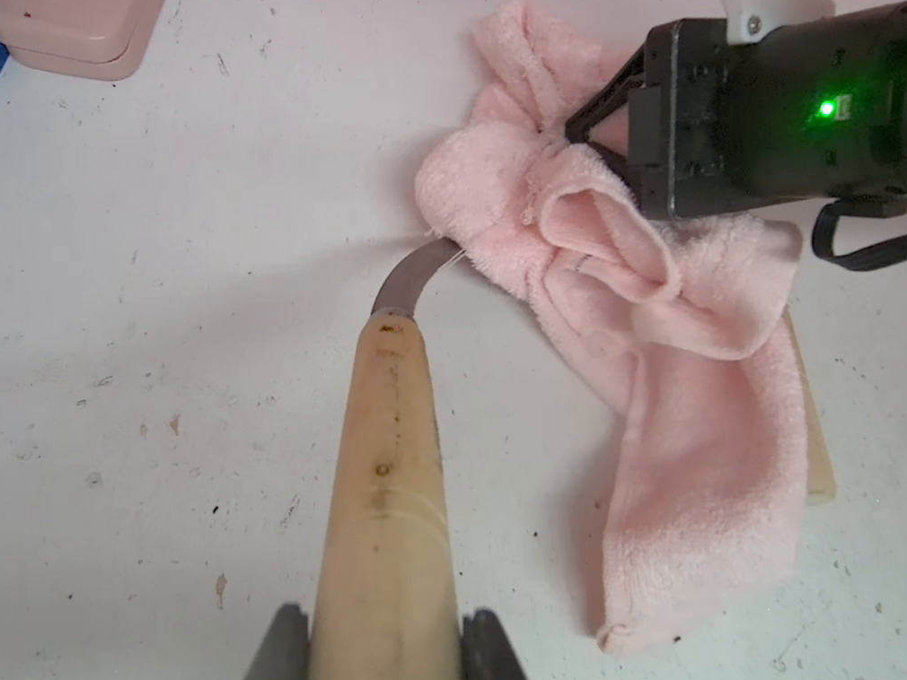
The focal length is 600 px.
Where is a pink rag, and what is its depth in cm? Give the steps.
Location: (654, 301)
Edges: (518, 2), (761, 587)
Size in the image = √((761 − 518)² + (587 − 2)²) = 633 px
Real size ≈ 29.0 cm
Depth = focal length × real size / size in the image = 600 × 29.0 / 633 = 27.5 cm
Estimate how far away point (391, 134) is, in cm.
33.5
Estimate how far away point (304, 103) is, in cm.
33.7
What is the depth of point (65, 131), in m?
0.307
